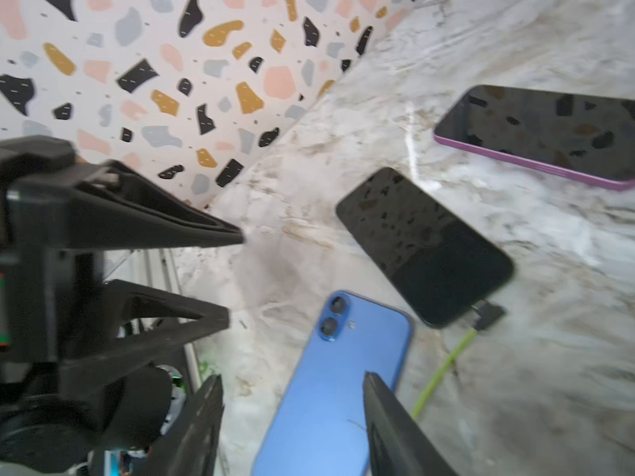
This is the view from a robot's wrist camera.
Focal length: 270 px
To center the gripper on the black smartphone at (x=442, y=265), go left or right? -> right
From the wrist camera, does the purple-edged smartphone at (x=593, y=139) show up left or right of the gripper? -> right
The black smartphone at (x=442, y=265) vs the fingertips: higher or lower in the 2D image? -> higher
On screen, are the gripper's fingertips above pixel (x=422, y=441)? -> yes
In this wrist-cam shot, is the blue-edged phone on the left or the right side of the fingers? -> right
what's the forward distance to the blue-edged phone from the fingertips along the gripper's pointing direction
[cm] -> about 4.5 cm
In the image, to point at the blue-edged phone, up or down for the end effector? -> down
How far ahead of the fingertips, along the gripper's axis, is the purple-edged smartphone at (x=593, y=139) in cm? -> about 14.0 cm
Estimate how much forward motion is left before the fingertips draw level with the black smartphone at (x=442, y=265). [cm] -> about 10.9 cm
